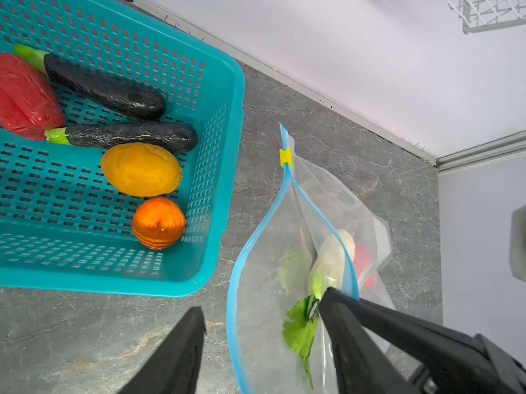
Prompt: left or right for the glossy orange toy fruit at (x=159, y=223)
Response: The glossy orange toy fruit at (x=159, y=223) is positioned to the gripper's left.

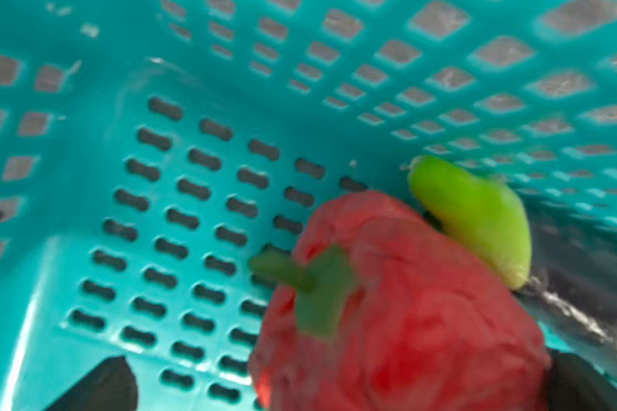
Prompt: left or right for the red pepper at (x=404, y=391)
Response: The red pepper at (x=404, y=391) is positioned to the gripper's right.

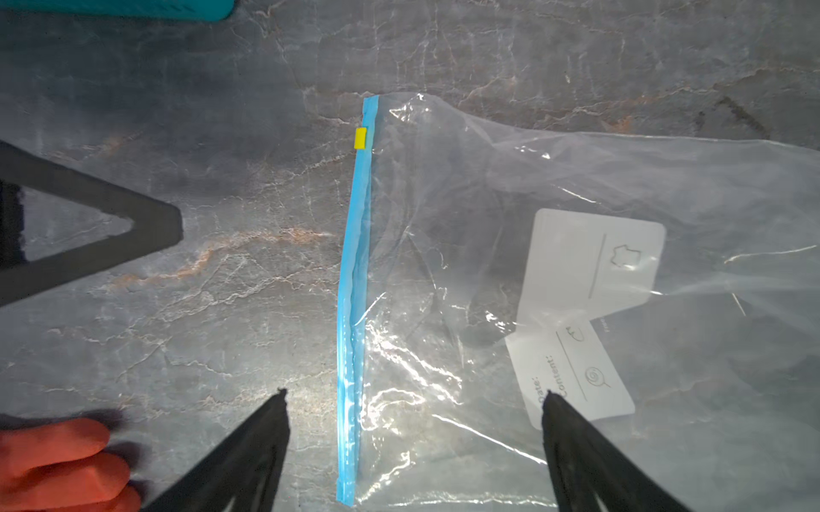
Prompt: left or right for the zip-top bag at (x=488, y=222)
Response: The zip-top bag at (x=488, y=222) is positioned to the gripper's right.

